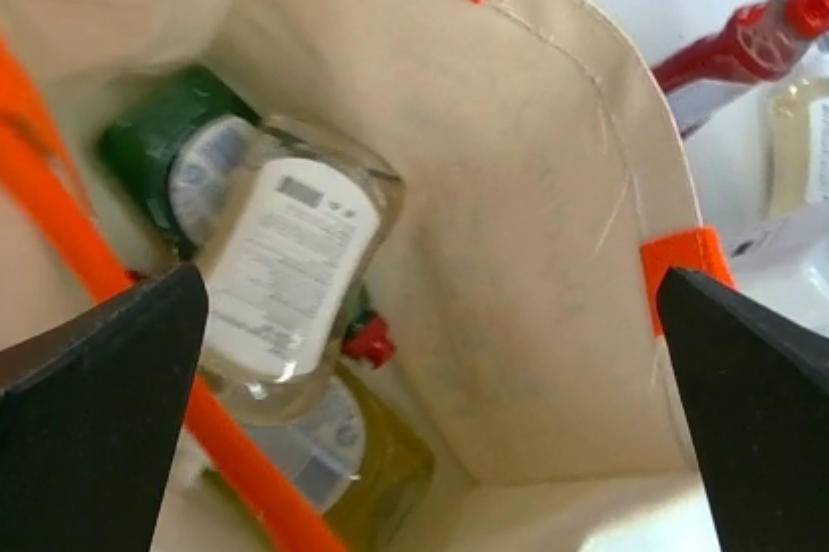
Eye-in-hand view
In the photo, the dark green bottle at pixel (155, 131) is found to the left of the gripper.
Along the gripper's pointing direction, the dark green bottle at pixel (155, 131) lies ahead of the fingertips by 22.1cm.
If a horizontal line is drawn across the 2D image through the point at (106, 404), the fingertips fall above it.
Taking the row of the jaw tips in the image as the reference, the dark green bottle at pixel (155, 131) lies above it.
